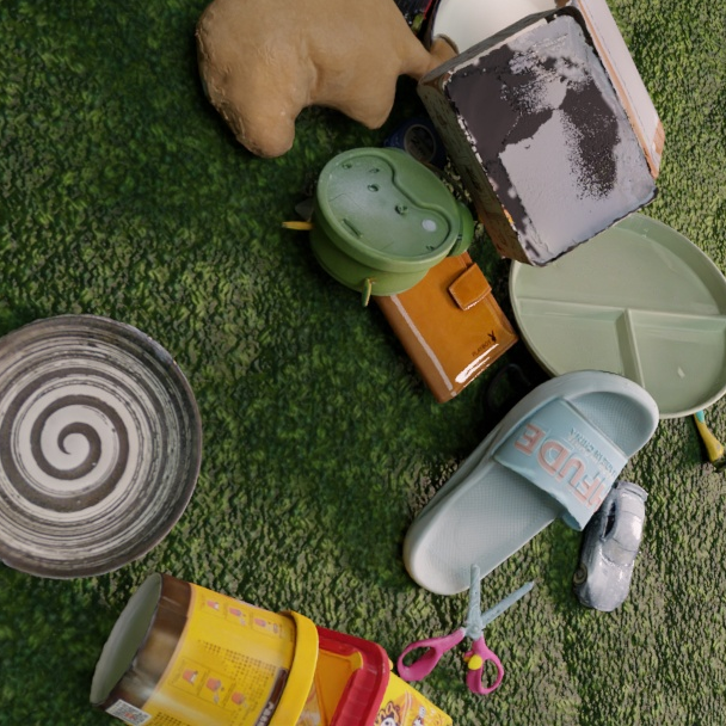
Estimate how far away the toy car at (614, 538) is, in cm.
101.5
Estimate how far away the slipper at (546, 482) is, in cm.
88.6
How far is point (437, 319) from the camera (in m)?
0.909
